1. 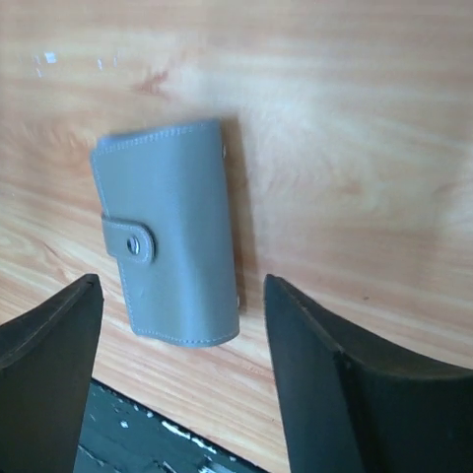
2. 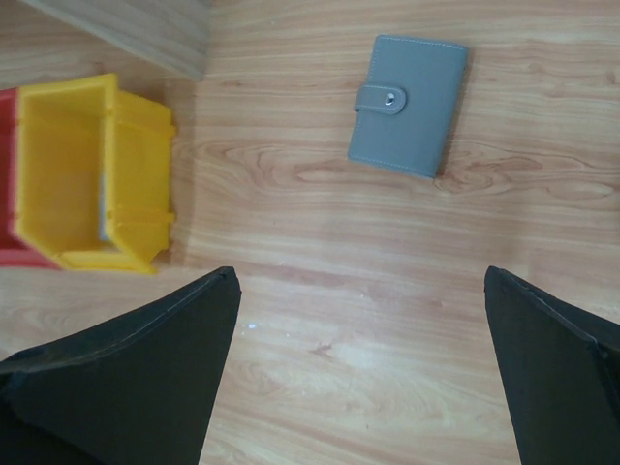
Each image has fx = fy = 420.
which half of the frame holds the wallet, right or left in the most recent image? Right.
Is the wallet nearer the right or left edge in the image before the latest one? Left.
